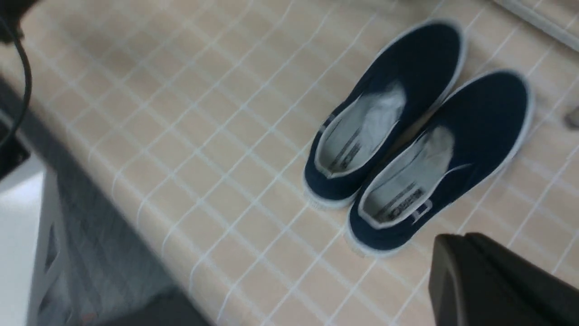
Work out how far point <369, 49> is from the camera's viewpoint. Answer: ~54.9 cm.
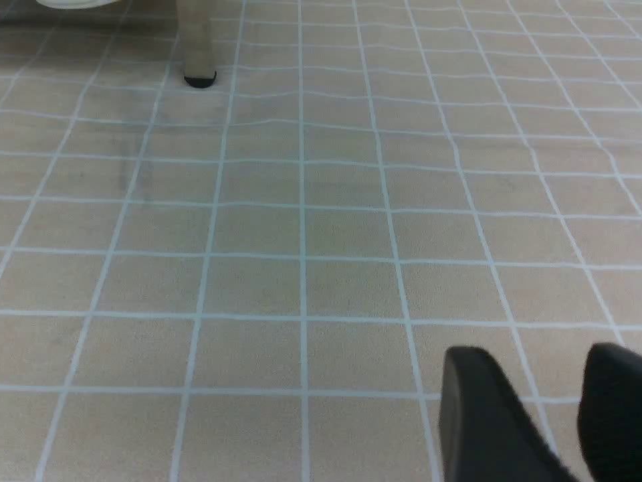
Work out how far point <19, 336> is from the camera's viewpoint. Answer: ~25.5 cm.
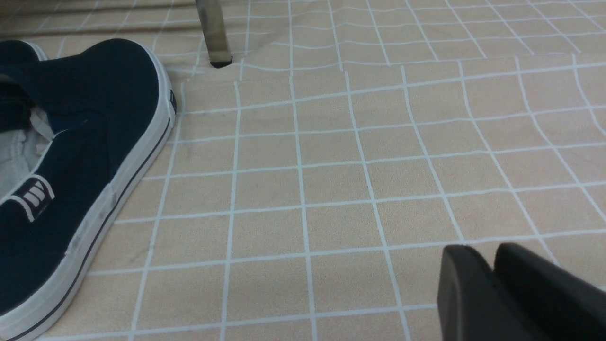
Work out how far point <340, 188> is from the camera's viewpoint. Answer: ~29.8 cm.
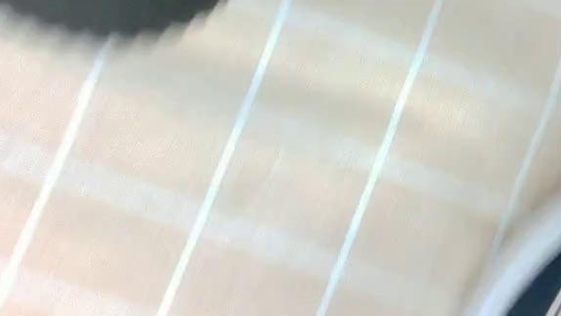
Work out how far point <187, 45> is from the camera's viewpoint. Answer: ~29.6 cm.
